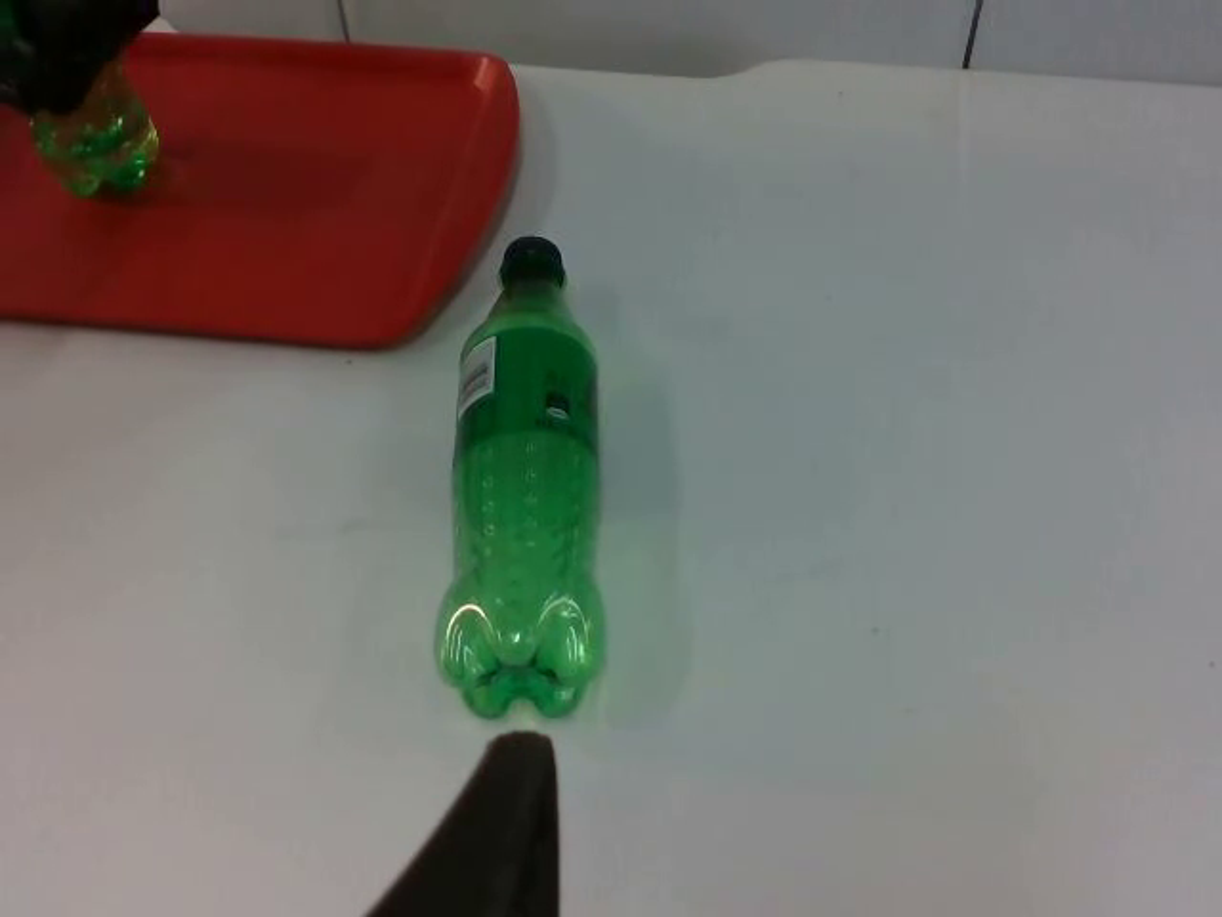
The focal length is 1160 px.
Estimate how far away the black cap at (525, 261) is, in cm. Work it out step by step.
Physical size ≈ 2.8 cm
Opposite edges: (503, 261), (562, 261)
Apparent size = 562 − 503 = 59 px
Depth = focal length × physical size ÷ apparent size = 1160 × 2.8 ÷ 59 = 55.1 cm
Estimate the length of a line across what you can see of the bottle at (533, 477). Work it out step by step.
Physical size ≈ 5.7 cm
Opposite edges: (453, 477), (598, 477)
Apparent size = 598 − 453 = 145 px
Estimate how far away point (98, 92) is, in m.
0.609
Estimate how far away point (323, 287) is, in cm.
59.4
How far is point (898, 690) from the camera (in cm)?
44.4
